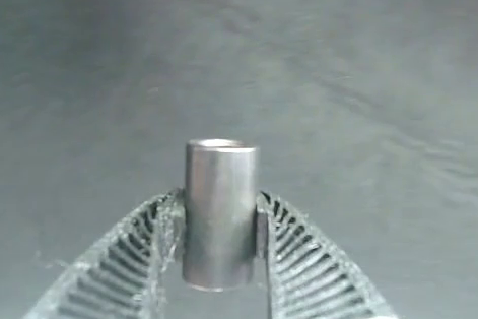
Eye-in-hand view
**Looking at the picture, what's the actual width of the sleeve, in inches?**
0.7 inches

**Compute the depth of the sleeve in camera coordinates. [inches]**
4.7 inches

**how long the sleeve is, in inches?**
1.5 inches

